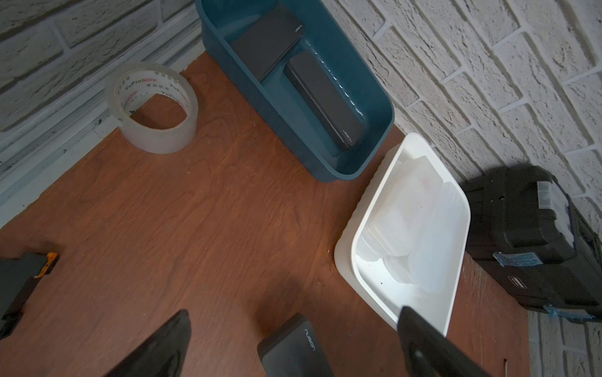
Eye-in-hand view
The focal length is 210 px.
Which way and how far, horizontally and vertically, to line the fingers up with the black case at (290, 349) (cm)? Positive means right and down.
[-0.8, +18.4]
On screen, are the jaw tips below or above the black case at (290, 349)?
above
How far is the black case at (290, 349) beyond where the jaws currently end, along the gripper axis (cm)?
8.7
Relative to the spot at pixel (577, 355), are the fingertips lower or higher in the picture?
higher
